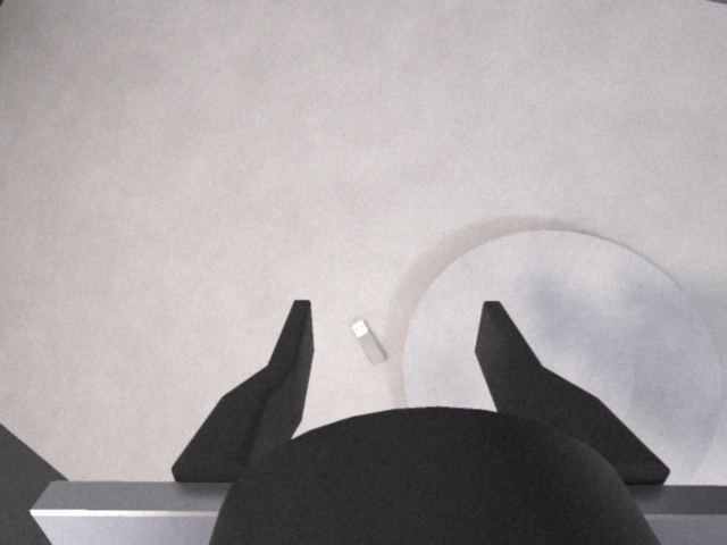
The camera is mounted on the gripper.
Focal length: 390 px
From the plate near <577, 335>, how far is the USB stick near <368, 343>?
A) 509 mm B) 870 mm C) 175 mm D) 298 mm
C
How far is pixel <225, 137> from me, looking through this camera?
A) 296 mm B) 434 mm
B
What is the distance between the camera and the USB stick near <368, 343>?
A) 358 mm B) 214 mm C) 996 mm D) 597 mm
A
in the picture how much farther away pixel <130, 1> is than pixel <219, 375>
A) 63 mm B) 94 mm C) 141 mm
B
